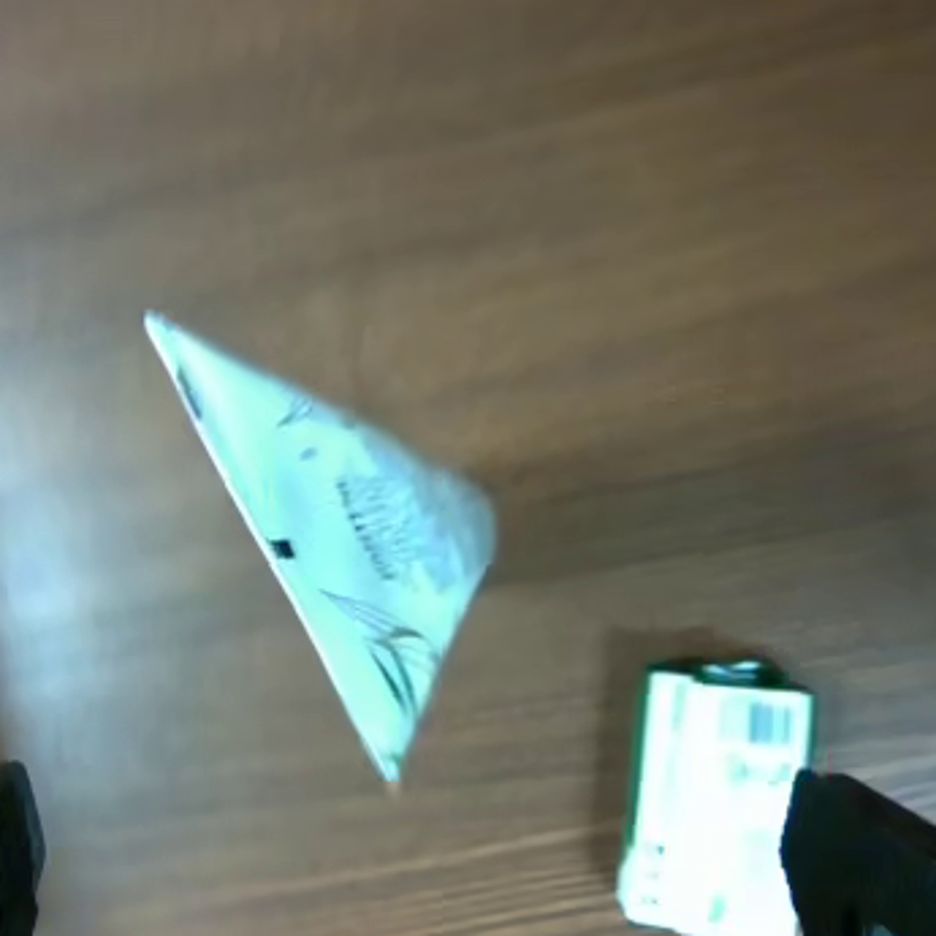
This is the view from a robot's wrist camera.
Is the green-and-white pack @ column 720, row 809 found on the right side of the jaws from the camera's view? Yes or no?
yes

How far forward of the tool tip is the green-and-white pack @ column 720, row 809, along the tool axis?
Around 15.1 cm forward.

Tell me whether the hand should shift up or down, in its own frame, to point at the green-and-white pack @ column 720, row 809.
It's down in the gripper's frame.

